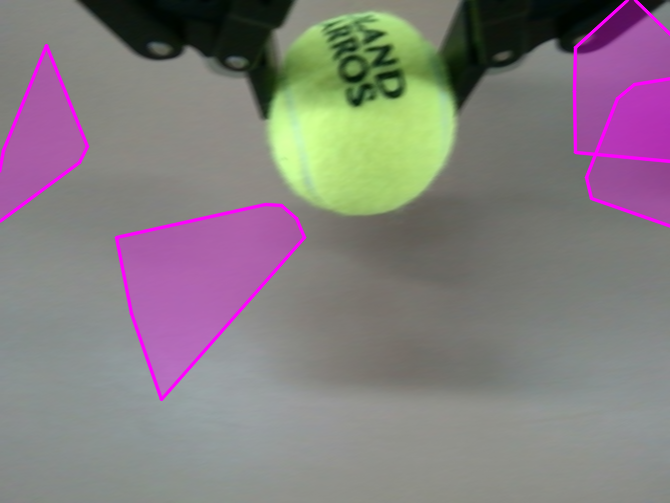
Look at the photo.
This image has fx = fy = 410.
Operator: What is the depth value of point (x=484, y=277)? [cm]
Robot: About 28.6 centimeters.
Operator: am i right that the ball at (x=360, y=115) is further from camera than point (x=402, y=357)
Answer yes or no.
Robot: No.
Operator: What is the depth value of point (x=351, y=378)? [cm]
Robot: About 26.1 centimeters.
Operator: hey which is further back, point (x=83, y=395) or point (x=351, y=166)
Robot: Point (x=83, y=395).
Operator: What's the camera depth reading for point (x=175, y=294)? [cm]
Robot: About 27.3 centimeters.
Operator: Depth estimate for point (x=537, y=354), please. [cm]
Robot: About 27.1 centimeters.
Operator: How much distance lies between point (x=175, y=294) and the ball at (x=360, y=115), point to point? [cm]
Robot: About 20.7 centimeters.
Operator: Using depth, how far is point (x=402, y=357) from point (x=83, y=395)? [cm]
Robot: About 20.4 centimeters.
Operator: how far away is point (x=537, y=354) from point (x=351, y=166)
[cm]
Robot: About 22.1 centimeters.
